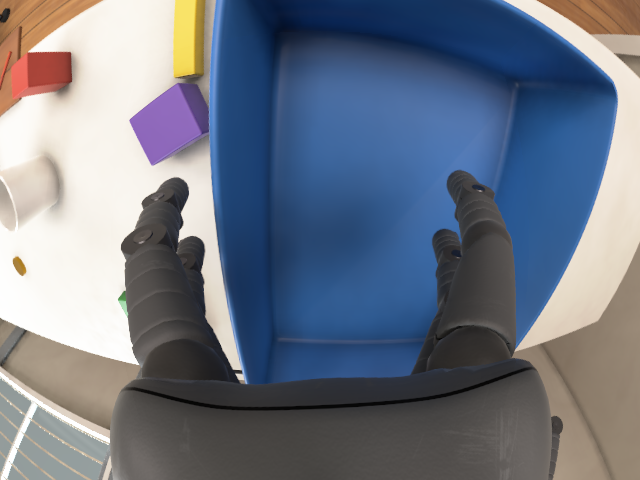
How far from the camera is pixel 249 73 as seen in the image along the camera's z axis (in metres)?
0.13

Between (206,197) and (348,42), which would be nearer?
(348,42)

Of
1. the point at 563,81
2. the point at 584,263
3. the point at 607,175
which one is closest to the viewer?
the point at 563,81

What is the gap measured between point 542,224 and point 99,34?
48.2 centimetres

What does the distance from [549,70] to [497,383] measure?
0.765ft

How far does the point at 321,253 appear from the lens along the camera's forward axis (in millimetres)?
281

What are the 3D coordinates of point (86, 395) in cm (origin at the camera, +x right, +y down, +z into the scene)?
(-130.0, 86.6, 88.6)

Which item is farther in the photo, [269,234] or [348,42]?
[269,234]

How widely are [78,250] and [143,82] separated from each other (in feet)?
0.88

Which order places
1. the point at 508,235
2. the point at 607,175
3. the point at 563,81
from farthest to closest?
1. the point at 607,175
2. the point at 563,81
3. the point at 508,235

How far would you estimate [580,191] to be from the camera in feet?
0.44

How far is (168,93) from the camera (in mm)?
166

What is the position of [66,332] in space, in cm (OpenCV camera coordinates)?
(-58.5, 21.4, 38.7)

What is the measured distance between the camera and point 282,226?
0.26 metres

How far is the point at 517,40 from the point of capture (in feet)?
0.33

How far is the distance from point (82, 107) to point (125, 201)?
0.13 metres

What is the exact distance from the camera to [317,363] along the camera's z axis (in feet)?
1.05

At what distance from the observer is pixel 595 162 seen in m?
0.12

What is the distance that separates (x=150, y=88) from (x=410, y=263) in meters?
0.34

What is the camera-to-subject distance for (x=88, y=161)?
0.728ft

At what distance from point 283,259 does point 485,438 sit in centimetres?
26.7

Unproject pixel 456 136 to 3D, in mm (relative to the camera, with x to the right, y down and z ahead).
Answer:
(132, -100, 220)
